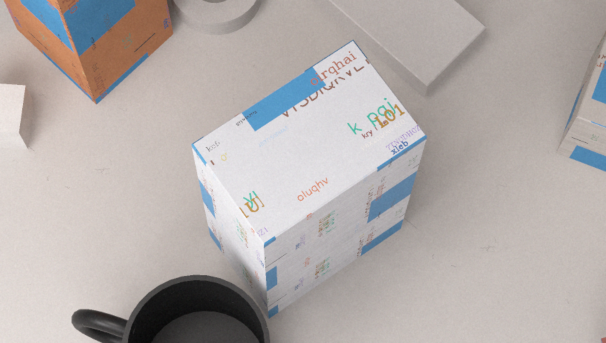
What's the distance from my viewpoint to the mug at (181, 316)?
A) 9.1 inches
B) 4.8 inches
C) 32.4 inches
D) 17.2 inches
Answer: C)
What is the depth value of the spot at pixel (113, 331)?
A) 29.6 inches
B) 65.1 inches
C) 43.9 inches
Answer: A)
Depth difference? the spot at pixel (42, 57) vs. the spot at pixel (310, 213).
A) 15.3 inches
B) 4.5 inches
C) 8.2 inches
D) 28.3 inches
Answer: C)
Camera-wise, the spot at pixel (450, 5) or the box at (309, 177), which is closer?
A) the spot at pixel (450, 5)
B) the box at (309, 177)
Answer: B)
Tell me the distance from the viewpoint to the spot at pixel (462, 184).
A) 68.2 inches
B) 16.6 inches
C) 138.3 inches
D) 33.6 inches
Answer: D)
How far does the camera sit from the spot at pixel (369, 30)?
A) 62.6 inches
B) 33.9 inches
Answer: B)
